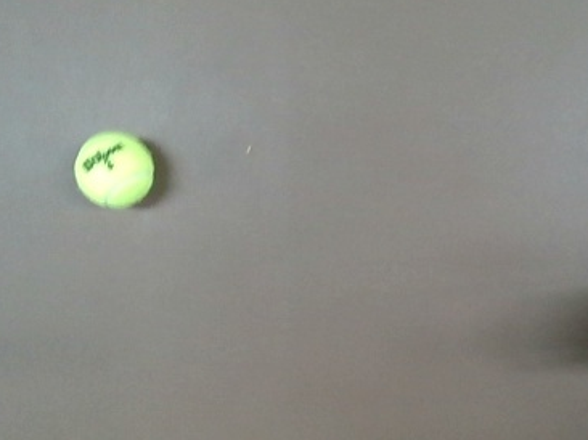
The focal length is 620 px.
For my lab report, what is the width of the ball at column 114, row 167?

About 6.9 cm.

